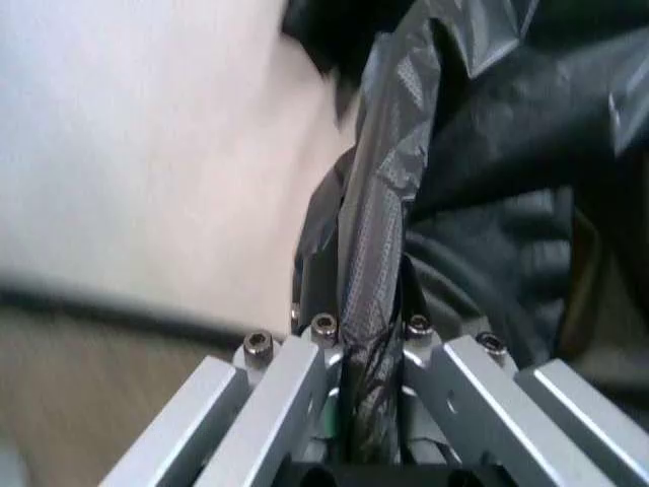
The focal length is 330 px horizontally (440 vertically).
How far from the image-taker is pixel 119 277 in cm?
50.0

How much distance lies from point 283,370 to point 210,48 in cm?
34.6

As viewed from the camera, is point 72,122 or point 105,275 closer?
point 72,122

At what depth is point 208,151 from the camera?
42.7 centimetres

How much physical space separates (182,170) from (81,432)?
10.67 inches

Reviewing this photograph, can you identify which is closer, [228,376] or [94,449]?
[228,376]

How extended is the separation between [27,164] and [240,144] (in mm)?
259

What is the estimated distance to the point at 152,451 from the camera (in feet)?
0.20

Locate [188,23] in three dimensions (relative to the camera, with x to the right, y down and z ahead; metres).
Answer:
(-0.136, -0.169, 0.332)

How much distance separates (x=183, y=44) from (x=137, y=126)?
0.10m

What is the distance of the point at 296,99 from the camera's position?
40.1cm

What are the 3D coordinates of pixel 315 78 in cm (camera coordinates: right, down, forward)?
(-0.7, -14.7, 38.7)

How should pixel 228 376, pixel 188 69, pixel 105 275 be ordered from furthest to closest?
pixel 105 275 → pixel 188 69 → pixel 228 376

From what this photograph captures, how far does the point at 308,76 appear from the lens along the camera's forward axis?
38.5 cm

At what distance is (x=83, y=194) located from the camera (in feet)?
1.44

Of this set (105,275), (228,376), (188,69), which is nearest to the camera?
(228,376)

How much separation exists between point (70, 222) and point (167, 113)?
20.4 cm

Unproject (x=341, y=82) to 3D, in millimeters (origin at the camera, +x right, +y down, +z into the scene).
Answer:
(23, -147, 395)

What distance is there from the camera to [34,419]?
374 mm

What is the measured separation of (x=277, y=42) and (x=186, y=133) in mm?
144

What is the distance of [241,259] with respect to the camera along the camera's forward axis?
1.777ft

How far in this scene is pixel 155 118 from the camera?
15.28 inches

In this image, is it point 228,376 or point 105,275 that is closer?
point 228,376
